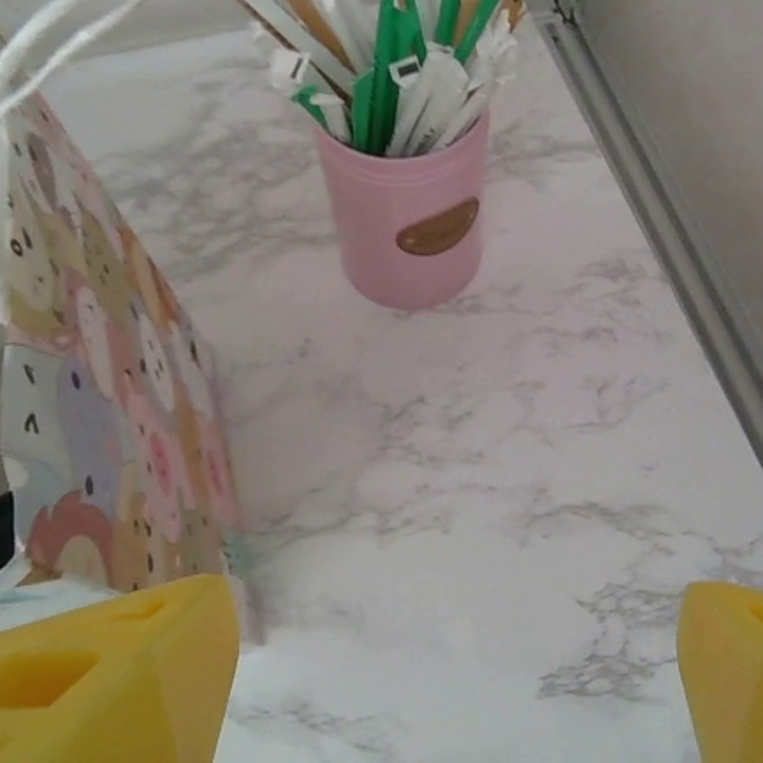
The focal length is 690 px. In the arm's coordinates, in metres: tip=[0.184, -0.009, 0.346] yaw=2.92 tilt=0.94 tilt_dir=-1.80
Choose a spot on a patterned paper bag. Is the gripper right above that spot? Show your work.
Patterned paper bag: at (104, 414)
Where the gripper would land: (459, 703)
Gap right in the image ≈ -0.123 m
Gap up in the image ≈ 0.082 m
Image right, in the arm's axes = (cos(yaw), sin(yaw)) = (cos(2.92), sin(2.92)) = (-0.976, 0.220)
Image up, in the arm's axes = (-sin(yaw), cos(yaw)) = (-0.220, -0.976)
Move = gap right * image right + gap up * image up = -0.123 * (-0.976, 0.220) + 0.082 * (-0.220, -0.976) = (0.102, -0.107) m
Target = tip + move = (0.184, -0.009) + (0.102, -0.107) = (0.286, -0.116) m
Length of the move = sqrt(0.102^2 + (-0.107)^2) = 0.148 m
Lined up (within 0.02 m)? 0.148 >= 0.02, so no
